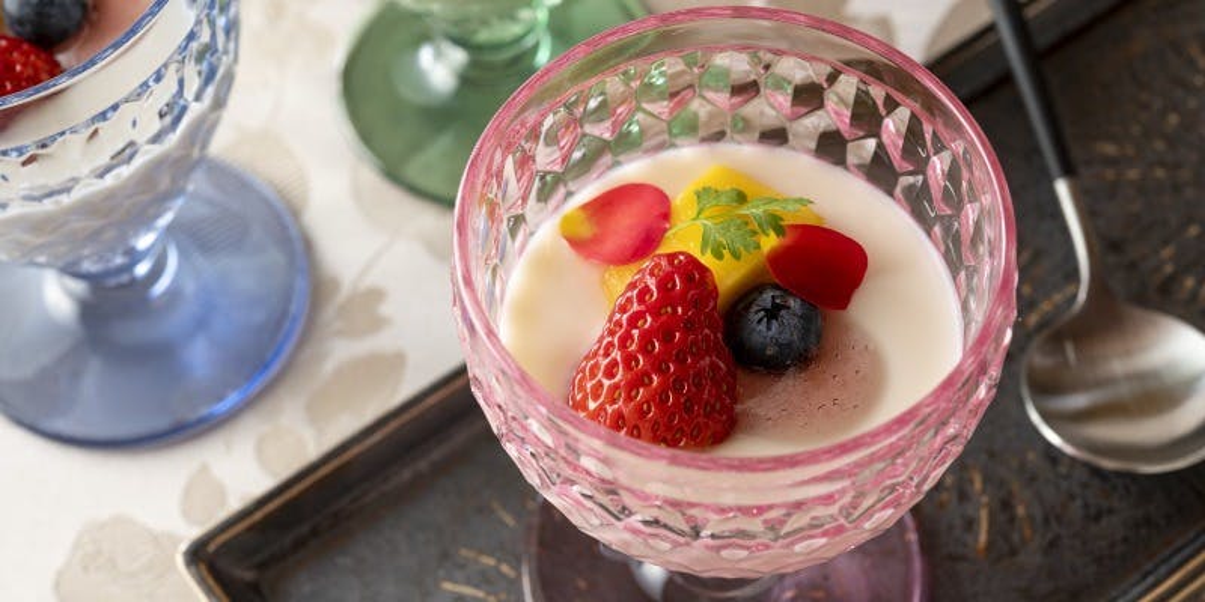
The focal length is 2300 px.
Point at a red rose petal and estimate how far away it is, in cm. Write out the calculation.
Position in the image: (618, 224)
Opposite edges: (565, 240), (669, 208)
Span in the image = sqrt((669 - 565)**2 + (240 - 208)**2) = 109 px
Physical span ~ 1.8 cm
Distance = focal length * physical span / span in the image = 2300 * 1.8 / 109 = 38.0 cm
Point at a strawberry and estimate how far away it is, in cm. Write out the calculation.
Position in the image: (661, 360)
Opposite edges: (651, 441), (675, 253)
Span in the image = sqrt((675 - 651)**2 + (441 - 253)**2) = 190 px
Physical span ~ 2.8 cm
Distance = focal length * physical span / span in the image = 2300 * 2.8 / 190 = 33.9 cm
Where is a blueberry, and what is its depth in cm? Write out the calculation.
Position in the image: (771, 330)
Opposite edges: (725, 325), (820, 333)
Span in the image = sqrt((820 - 725)**2 + (333 - 325)**2) = 95 px
Physical span ~ 1.5 cm
Distance = focal length * physical span / span in the image = 2300 * 1.5 / 95 = 36.3 cm
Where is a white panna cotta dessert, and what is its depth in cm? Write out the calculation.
Position in the image: (851, 339)
Opposite edges: (512, 276), (960, 330)
Span in the image = sqrt((960 - 512)**2 + (330 - 276)**2) = 451 px
Physical span ~ 7.1 cm
Distance = focal length * physical span / span in the image = 2300 * 7.1 / 451 = 36.2 cm
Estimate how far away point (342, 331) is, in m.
0.437
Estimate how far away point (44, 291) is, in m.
0.445
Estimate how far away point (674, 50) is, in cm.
37.5
